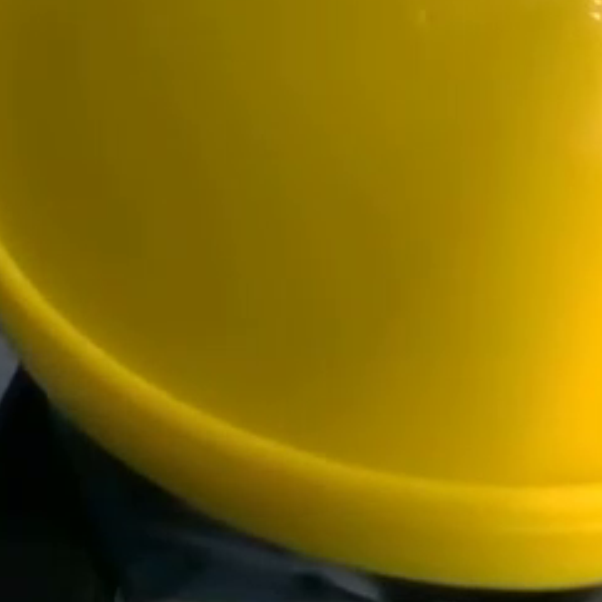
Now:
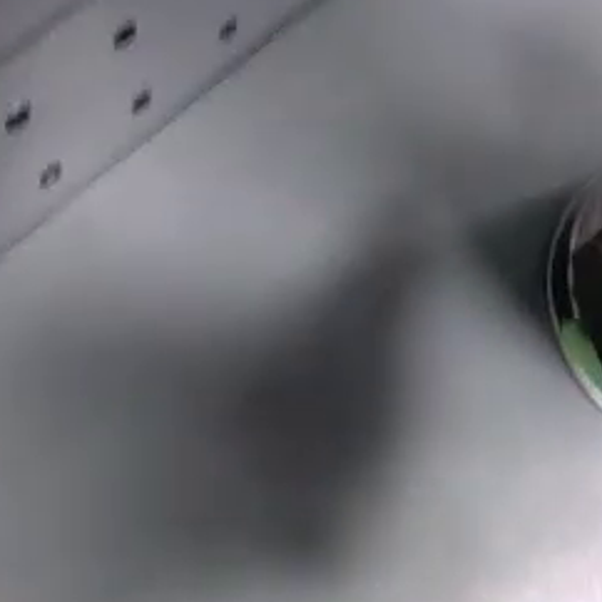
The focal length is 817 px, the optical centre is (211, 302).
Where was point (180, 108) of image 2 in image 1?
out of view
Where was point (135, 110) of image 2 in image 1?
out of view
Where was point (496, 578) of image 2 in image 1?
out of view
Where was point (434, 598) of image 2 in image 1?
out of view
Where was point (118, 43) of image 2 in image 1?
out of view
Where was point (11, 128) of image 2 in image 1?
out of view
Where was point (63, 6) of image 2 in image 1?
out of view
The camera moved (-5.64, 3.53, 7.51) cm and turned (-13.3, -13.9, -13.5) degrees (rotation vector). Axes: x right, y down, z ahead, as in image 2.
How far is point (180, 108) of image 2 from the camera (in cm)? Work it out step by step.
In image 1: out of view, so can't triangulate
Depth by eye ≈ 18.2 cm
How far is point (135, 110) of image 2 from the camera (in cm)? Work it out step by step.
In image 1: out of view, so can't triangulate
Depth by eye ≈ 17.1 cm
